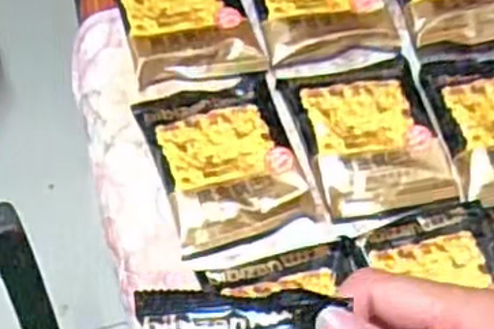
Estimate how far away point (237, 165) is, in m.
0.44
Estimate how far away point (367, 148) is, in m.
0.45
